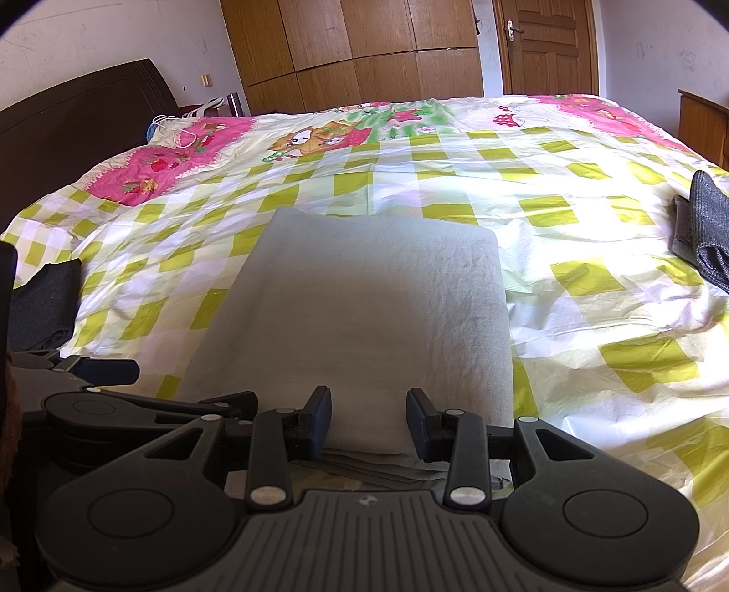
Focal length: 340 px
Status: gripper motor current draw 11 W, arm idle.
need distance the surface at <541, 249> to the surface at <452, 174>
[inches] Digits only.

7.3

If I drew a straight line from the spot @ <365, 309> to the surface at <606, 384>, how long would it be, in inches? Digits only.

6.3

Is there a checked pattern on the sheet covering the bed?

Yes, green and white checks.

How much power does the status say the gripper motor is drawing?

11 W

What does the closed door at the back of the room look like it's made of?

Brown wood

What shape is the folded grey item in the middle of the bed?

It is roughly rectangular.

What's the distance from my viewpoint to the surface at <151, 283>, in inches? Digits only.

14.3

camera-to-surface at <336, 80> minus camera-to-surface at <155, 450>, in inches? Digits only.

72.9

